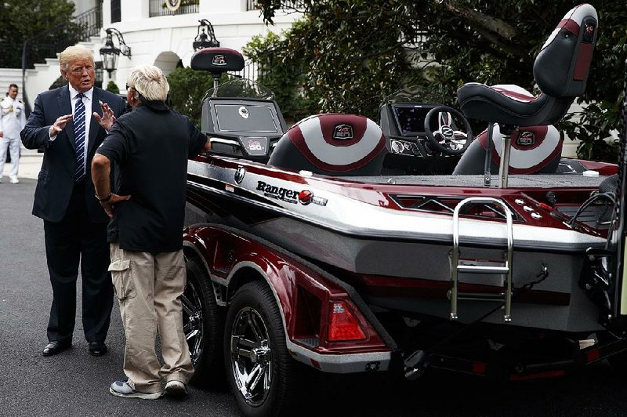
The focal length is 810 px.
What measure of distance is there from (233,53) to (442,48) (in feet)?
14.0

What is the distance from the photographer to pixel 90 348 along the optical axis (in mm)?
5371

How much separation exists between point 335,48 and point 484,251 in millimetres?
7320

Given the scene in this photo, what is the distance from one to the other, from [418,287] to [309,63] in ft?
26.0

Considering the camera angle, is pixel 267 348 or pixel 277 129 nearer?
pixel 267 348

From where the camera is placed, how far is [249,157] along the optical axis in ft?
19.6

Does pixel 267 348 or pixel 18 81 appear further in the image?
pixel 18 81

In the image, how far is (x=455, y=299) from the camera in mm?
3385

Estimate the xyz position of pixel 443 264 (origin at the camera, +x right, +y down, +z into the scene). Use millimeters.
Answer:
(555, 240, 3461)

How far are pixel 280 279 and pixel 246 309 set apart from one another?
1.37 ft

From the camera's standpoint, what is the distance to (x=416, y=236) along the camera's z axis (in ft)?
11.3

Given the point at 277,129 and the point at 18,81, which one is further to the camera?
the point at 18,81

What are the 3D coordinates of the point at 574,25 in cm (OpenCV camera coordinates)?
(117, -82, 362)

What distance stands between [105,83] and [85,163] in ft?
73.7

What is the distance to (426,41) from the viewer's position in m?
10.6

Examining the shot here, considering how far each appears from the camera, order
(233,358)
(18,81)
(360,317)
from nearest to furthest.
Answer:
1. (360,317)
2. (233,358)
3. (18,81)

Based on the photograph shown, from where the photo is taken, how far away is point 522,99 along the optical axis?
4.00 m

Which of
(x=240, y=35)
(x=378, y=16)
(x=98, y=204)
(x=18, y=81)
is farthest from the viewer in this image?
(x=18, y=81)

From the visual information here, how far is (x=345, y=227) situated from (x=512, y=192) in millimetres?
843

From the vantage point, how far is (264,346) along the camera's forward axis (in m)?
4.03

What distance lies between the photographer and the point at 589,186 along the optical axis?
13.3 feet

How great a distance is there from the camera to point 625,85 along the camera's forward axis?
344cm

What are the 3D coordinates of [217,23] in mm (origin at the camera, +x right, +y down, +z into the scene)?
(-2654, -5103, 22359)
